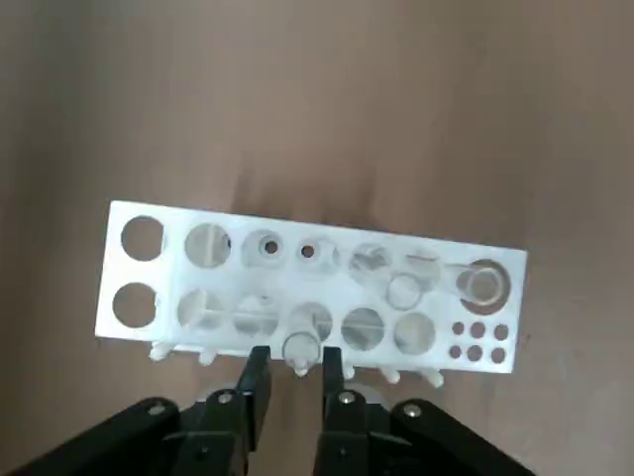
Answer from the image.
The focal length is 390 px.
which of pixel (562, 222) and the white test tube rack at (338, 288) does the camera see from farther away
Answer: Pixel (562, 222).
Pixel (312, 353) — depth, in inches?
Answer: About 7.5 inches.
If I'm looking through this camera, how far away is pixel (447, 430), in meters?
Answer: About 0.094 meters.
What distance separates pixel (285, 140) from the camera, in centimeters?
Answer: About 28.9 centimeters.
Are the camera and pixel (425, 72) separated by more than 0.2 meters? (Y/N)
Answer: Y.
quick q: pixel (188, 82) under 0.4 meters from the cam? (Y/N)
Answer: Y.
